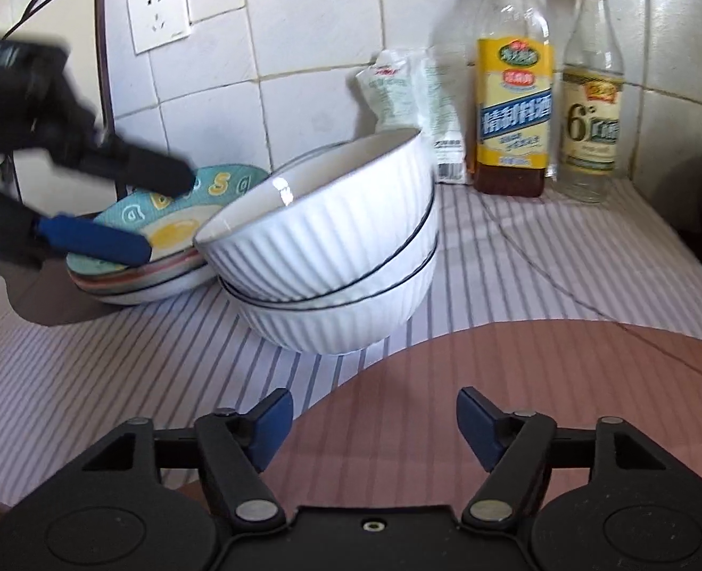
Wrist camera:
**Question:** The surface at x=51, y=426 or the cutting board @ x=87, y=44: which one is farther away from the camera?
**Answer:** That's the cutting board @ x=87, y=44.

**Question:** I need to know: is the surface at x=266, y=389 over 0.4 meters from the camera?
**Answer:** no

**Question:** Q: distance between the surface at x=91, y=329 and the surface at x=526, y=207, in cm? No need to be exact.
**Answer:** roughly 40 centimeters

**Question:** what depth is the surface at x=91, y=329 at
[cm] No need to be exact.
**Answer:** Roughly 27 centimeters.

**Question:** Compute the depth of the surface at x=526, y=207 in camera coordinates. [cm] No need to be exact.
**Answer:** 34 centimeters, roughly.

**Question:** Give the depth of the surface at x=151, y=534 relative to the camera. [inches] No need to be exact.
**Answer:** 2 inches, roughly.

